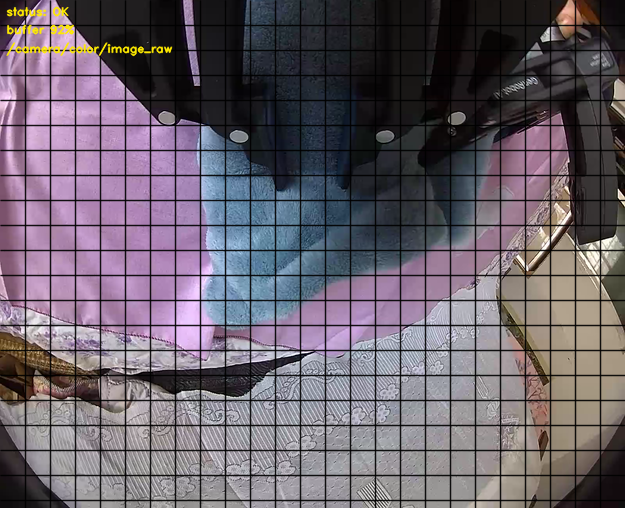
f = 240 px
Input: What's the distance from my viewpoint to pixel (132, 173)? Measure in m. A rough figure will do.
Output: Close to 0.12 m.
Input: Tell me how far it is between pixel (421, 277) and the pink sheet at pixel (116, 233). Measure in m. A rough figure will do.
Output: Just about 0.39 m.
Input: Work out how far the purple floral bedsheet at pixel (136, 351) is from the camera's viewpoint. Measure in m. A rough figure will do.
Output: It's 0.20 m away.
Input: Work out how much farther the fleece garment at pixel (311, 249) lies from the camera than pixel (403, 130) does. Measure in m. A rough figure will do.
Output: That's about 0.04 m.
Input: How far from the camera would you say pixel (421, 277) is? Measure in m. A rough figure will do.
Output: I'd estimate 0.36 m.
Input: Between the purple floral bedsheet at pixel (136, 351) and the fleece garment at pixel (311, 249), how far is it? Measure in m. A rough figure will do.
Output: Around 0.25 m.
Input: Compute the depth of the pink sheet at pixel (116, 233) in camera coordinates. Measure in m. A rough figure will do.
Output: It's 0.13 m away.
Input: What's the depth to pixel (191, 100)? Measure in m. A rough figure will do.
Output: Its depth is about 0.07 m.
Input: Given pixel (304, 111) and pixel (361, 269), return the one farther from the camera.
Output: Pixel (361, 269) is further away.
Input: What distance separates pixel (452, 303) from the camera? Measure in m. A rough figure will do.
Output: I'd say 0.60 m.
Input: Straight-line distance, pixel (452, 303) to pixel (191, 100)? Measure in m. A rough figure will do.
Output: Best guess: 0.73 m.
